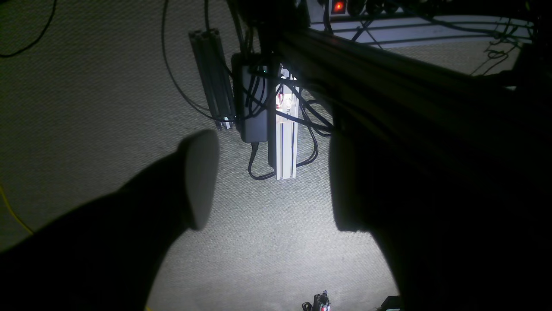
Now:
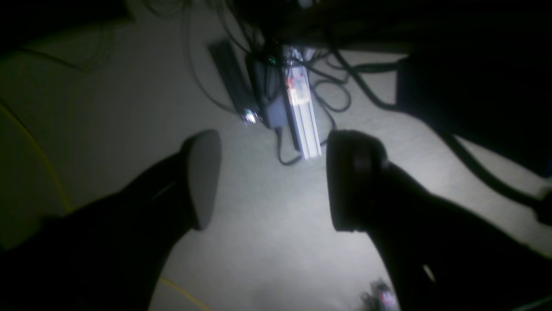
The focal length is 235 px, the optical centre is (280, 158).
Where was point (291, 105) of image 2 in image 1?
[274, 121]
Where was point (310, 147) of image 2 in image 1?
[285, 167]
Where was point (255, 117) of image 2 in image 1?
[231, 125]
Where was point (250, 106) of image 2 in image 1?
[227, 113]
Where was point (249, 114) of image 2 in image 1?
[225, 121]
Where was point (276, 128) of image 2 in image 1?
[252, 141]
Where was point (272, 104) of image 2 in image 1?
[253, 116]
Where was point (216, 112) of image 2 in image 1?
[187, 111]
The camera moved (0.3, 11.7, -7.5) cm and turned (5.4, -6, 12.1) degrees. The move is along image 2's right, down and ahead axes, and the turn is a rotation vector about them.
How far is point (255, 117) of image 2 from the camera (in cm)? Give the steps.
Same point in image 1: (231, 125)
Lens distortion: small
Without the rotation = (231, 125) rotated by (-5.4, 6, -12.1) degrees = (253, 156)
Shift in y = 156 - 117 = 39 px
Pixels from centre = 156 - 158 = -2 px
Depth = (focal length * move down - pixels from centre * move ahead) / shift = (235 * 11.7 - (-2) * (-7.5)) / 39 = (2749.5 - 15) / 39 = 2734.5 / 39 = 70.1 cm
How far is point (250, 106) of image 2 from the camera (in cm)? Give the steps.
Same point in image 1: (227, 113)
Lens distortion: small
Without the rotation = (227, 113) rotated by (-5.4, 6, -12.1) degrees = (247, 145)
Shift in y = 145 - 106 = 39 px
Pixels from centre = 145 - 158 = -13 px
Depth = (focal length * move down - pixels from centre * move ahead) / shift = (235 * 11.7 - (-13) * (-7.5)) / 39 = (2749.5 - 97.5) / 39 = 2652 / 39 = 68.0 cm
